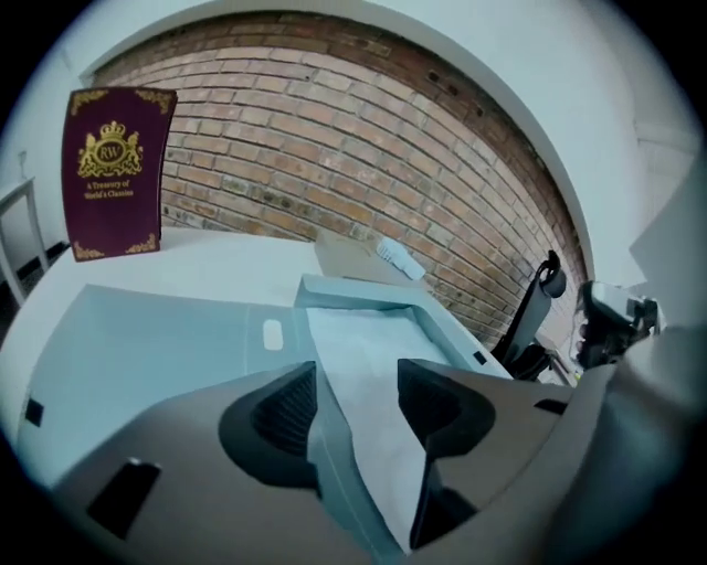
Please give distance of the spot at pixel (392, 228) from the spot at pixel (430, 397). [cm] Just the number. 54.6
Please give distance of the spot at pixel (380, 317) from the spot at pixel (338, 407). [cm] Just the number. 15.4
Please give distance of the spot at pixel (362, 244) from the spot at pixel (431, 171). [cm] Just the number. 34.5
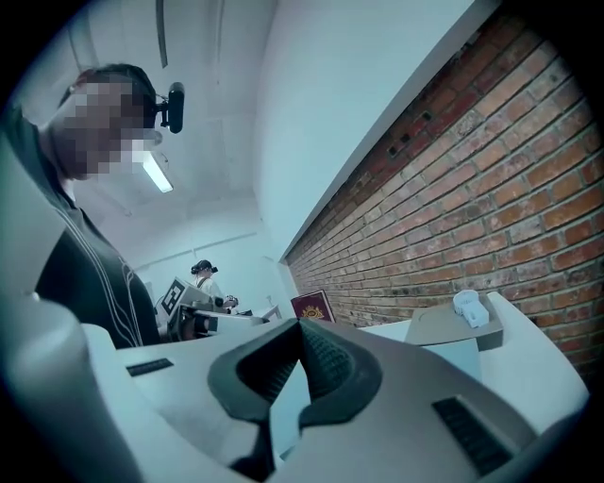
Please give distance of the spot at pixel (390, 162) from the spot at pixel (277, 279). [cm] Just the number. 230.5
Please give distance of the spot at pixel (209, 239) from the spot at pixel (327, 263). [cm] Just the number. 222.3
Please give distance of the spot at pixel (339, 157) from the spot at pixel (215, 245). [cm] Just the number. 250.7
